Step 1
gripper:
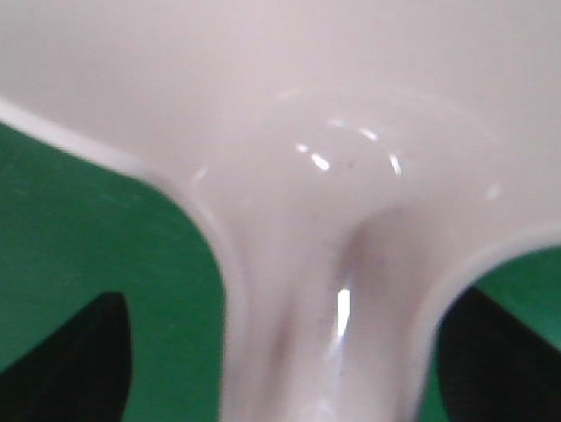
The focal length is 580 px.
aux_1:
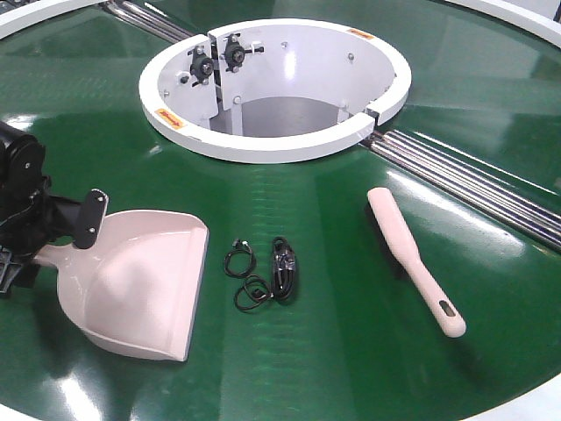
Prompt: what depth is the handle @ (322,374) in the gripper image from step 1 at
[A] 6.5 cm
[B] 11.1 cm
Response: B

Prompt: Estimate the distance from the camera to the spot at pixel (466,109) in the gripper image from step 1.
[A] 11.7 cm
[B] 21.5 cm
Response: A

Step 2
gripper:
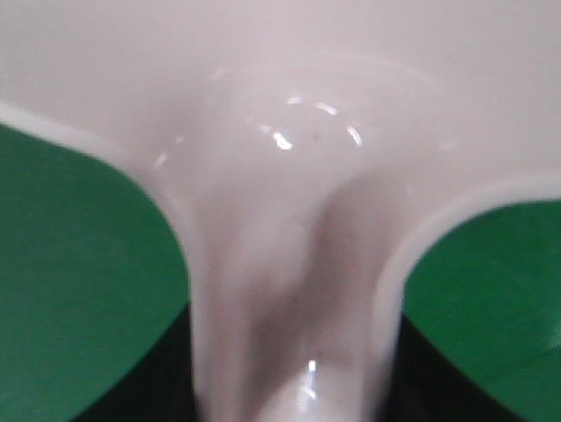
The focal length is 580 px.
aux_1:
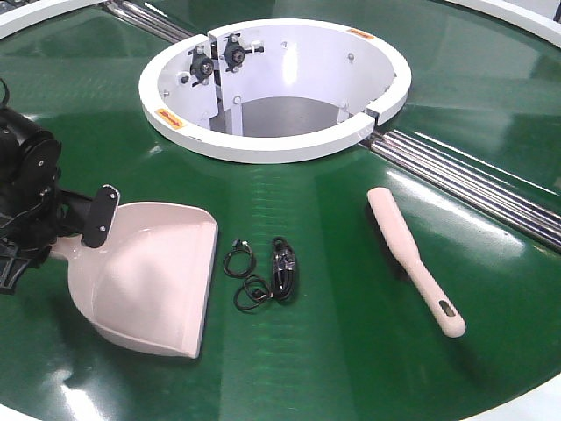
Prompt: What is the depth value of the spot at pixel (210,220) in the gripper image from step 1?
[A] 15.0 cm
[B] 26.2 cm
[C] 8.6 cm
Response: A

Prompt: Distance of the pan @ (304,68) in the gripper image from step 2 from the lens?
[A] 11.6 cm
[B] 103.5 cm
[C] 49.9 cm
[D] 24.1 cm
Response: A

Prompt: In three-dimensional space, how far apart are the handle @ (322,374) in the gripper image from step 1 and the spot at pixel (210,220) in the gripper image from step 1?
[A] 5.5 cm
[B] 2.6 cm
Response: A

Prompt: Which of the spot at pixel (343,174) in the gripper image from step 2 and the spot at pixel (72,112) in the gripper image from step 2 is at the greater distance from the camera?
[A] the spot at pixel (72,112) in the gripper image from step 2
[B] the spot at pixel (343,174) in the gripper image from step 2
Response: A

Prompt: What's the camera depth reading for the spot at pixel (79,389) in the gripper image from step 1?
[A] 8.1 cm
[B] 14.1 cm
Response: A

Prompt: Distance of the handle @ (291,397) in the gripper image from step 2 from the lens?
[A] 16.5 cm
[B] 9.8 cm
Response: B

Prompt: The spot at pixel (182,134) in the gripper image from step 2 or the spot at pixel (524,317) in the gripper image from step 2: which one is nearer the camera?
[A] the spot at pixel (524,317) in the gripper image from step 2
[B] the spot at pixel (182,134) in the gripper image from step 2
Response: B

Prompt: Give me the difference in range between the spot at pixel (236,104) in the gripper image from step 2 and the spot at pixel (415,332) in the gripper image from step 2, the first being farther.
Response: 2.0 cm

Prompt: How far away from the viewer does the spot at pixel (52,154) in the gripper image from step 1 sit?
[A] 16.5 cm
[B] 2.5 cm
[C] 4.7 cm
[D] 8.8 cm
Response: A

